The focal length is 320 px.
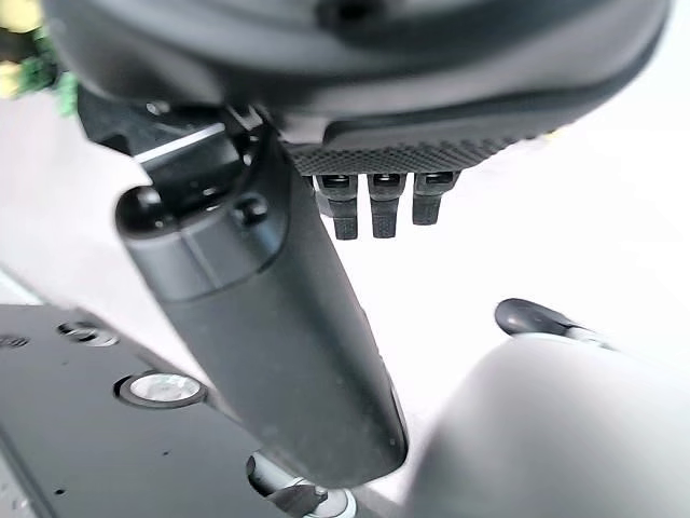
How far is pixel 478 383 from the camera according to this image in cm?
16.3

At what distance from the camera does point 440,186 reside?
0.125 meters

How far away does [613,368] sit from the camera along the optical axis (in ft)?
0.342

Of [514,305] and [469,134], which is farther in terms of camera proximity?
[514,305]

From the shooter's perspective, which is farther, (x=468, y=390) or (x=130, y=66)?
(x=468, y=390)

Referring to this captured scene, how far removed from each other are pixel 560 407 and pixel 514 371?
0.018 m

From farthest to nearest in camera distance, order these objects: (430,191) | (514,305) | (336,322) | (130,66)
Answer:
1. (514,305)
2. (430,191)
3. (336,322)
4. (130,66)

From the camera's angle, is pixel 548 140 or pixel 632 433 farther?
pixel 548 140

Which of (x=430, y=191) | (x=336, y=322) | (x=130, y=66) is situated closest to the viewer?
(x=130, y=66)

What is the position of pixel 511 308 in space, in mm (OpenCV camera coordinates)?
(276, 65, 524)

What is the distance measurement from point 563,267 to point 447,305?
191 mm

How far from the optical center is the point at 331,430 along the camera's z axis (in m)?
0.079

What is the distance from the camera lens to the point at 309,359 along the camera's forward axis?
68 mm

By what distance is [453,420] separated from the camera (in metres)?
0.152

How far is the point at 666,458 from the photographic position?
80 millimetres

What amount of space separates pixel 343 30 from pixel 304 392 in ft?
0.214

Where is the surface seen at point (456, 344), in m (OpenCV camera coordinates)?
(0.204, 0.137, 0.574)

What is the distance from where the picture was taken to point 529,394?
0.100 m

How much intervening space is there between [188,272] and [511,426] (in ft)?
0.321

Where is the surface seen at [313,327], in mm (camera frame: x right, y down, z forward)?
(-6, 12, 66)

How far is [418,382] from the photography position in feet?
1.956

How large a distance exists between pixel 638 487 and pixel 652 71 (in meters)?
0.669

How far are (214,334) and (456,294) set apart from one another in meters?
0.572
